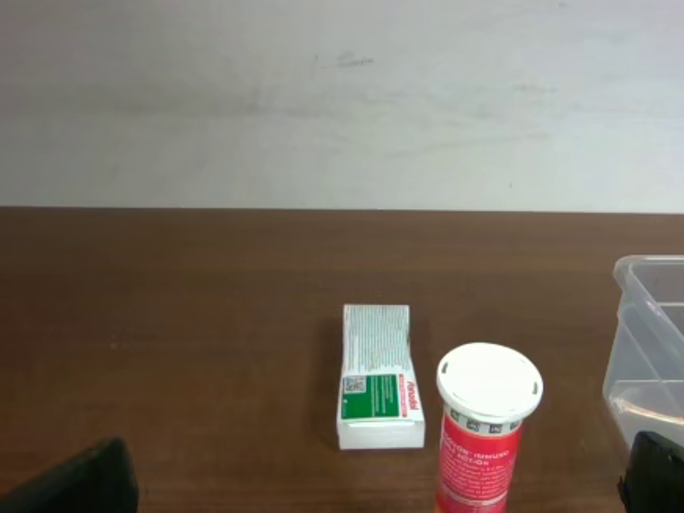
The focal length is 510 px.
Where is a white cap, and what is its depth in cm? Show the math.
Location: (489, 380)
Edges: (439, 383), (542, 383)
Size in the image = 542 - 439 = 103 px
Real size: about 3.3 cm
Depth = focal length * real size / size in the image = 510 * 3.3 / 103 = 16.3 cm
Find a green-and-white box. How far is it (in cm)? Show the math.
Location: (381, 419)
Edges: (342, 376), (414, 376)
Size in the image = 414 - 342 = 72 px
Real size: about 4.5 cm
Depth = focal length * real size / size in the image = 510 * 4.5 / 72 = 31.9 cm
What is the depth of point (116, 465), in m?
0.089
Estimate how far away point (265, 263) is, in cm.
50.6
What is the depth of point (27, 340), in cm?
39.6
